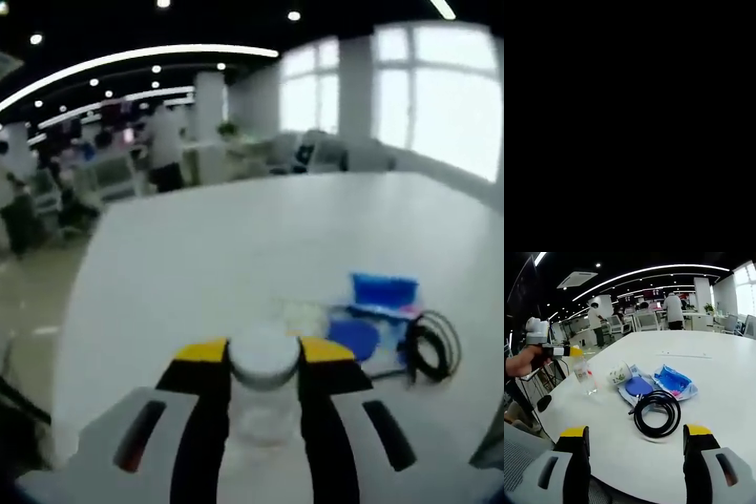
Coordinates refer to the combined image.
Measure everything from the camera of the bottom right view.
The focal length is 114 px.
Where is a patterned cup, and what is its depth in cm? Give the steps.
Position in the image: (619, 373)
Edges: (607, 379), (629, 368)
Size in pixels = sqrt((629 - 607)^2 + (379 - 368)^2) = 25 px
Actual size ≈ 8.1 cm
Distance = focal length * actual size / size in pixels = 114 * 8.1 / 25 = 36.9 cm
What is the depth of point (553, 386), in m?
1.537
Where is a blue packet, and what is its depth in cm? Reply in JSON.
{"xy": [674, 381], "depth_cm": 33.9}
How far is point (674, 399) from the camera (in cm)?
26.5
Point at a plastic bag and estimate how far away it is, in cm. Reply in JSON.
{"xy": [638, 386], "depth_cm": 37.4}
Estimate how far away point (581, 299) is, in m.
4.421
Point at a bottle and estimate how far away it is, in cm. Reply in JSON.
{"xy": [584, 375], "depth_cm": 34.3}
